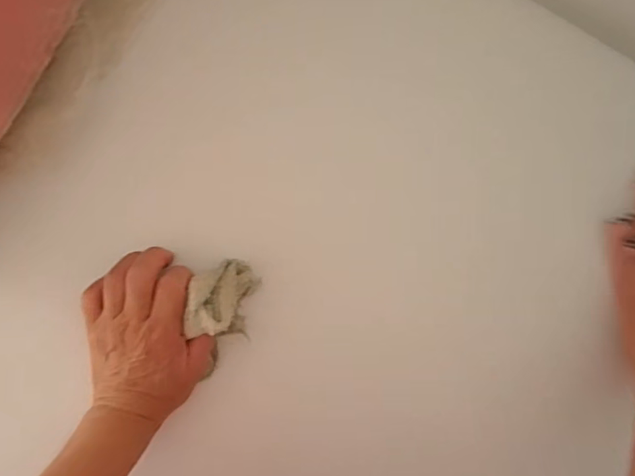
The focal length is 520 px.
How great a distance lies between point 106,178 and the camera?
0.464 metres

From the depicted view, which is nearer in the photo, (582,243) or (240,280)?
(240,280)

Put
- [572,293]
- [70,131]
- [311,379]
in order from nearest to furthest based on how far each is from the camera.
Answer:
[70,131]
[572,293]
[311,379]

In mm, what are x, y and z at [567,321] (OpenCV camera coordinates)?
(229, 76, 473)

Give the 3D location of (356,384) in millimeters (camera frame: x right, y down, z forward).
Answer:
(41, 151, 533)

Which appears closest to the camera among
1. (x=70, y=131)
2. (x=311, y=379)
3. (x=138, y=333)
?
(x=138, y=333)

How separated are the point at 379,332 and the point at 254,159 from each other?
220 millimetres

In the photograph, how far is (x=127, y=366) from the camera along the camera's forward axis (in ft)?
1.278

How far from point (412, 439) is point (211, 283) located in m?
0.258

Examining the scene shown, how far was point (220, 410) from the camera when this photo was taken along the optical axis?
1.720 feet

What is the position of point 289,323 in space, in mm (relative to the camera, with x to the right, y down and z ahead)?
(-30, 91, 551)

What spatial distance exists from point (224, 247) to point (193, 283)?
0.142 meters

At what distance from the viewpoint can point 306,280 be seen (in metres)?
0.555

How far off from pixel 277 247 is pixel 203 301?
174mm

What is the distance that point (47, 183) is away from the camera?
0.432 m

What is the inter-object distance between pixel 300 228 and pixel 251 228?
0.052 m

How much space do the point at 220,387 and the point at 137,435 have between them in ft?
0.506

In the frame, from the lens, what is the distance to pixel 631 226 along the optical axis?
476 millimetres

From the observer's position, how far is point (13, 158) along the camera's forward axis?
403 mm

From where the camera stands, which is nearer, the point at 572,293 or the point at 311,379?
the point at 572,293

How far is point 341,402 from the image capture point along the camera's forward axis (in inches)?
20.96

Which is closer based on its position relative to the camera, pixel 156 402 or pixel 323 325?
pixel 156 402

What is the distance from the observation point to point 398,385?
0.520 metres
